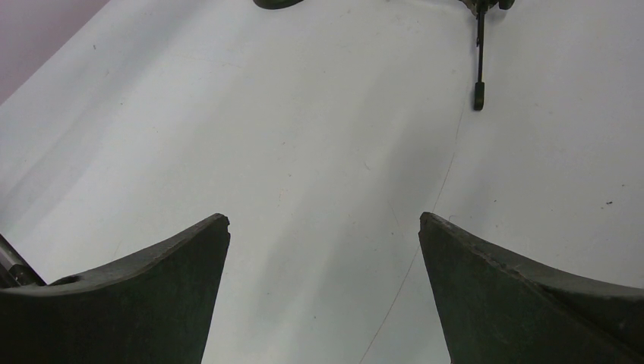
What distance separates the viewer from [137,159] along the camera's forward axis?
1.227ft

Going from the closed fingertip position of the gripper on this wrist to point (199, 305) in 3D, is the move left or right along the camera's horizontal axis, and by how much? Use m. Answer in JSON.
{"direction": "left", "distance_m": 0.044}

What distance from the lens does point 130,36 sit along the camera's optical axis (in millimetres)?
510

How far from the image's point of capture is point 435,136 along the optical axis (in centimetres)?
28.3

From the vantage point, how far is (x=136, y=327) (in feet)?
0.25

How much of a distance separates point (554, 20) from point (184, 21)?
0.47 m

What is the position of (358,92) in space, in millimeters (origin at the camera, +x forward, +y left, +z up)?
(330, -34, 92)

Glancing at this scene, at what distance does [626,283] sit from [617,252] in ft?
0.06

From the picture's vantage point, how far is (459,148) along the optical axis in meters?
0.27

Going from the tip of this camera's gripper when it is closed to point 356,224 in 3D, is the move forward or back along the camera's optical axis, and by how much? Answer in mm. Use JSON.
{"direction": "forward", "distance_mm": 116}

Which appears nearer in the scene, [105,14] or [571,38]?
[571,38]

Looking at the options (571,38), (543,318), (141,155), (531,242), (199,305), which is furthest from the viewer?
(141,155)

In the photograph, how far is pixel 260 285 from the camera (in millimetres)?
265

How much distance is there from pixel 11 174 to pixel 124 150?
0.600 ft

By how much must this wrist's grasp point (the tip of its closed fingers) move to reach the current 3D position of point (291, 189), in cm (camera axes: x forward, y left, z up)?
(14.9, 3.0, 1.1)

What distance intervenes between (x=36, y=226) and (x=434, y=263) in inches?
17.46

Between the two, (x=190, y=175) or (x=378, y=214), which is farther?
(x=190, y=175)

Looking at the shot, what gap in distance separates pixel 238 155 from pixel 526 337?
0.990 feet

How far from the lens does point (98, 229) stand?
34.2 centimetres

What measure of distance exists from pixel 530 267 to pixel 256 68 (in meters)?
0.37

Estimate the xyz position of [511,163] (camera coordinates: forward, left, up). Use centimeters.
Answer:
(25.4, -14.6, 1.6)

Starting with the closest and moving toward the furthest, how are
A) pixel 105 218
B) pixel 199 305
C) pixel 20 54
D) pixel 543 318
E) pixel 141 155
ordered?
pixel 543 318 → pixel 199 305 → pixel 105 218 → pixel 141 155 → pixel 20 54

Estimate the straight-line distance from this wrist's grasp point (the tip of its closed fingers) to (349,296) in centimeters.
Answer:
11.5

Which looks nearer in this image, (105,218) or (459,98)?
(459,98)

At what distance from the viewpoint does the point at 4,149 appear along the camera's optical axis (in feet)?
1.51

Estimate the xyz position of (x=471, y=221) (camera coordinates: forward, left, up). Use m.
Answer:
(0.242, -0.109, -0.029)

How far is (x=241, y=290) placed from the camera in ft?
0.88
